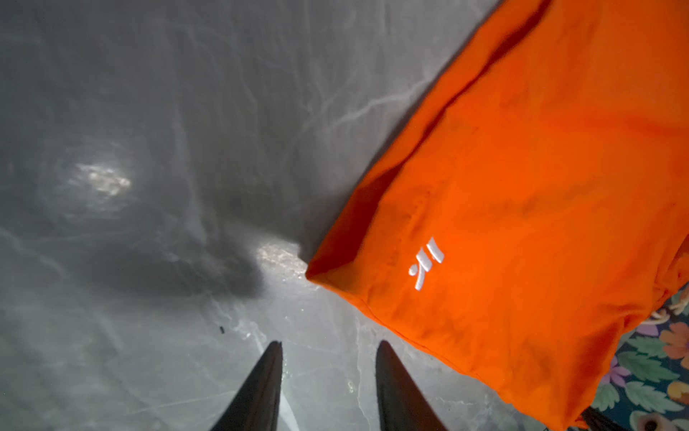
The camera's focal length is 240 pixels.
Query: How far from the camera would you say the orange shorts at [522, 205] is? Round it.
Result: Approx. 6in
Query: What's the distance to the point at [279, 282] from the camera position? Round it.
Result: Approx. 4in
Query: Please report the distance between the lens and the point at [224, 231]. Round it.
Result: Approx. 4in
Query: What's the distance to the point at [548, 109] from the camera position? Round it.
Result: Approx. 5in
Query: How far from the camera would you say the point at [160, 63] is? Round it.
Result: Approx. 3in
